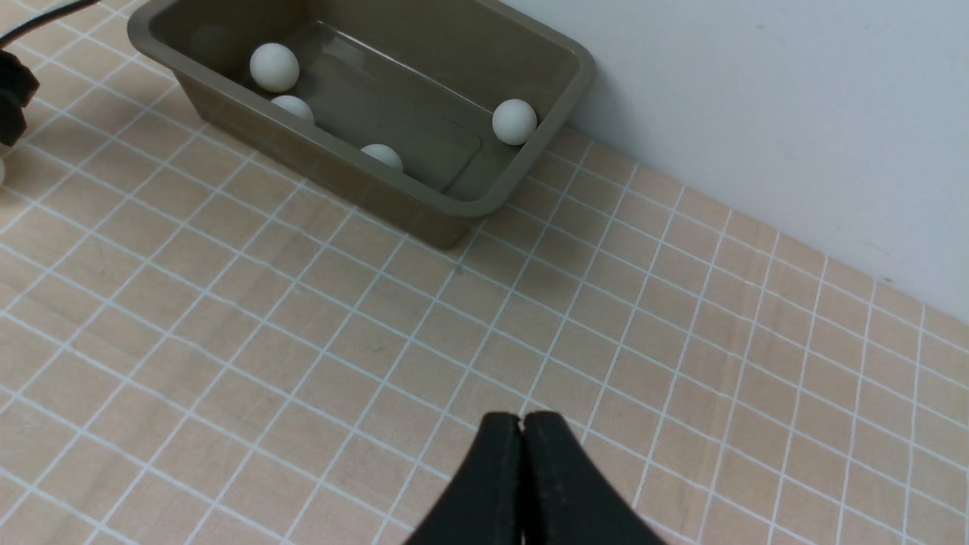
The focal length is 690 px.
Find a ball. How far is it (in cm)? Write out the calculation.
Location: (512, 119)
Edge pixels: (498, 137), (530, 106)
Size in pixels = sqrt((530 - 498)^2 + (137 - 106)^2) = 45 px
Physical size: about 3.8 cm
Distance from the camera = focal length * physical size / size in pixels = 690 * 3.8 / 45 = 58.3 cm
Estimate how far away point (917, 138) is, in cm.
52.2
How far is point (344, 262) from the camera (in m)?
0.523
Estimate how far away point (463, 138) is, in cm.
61.5
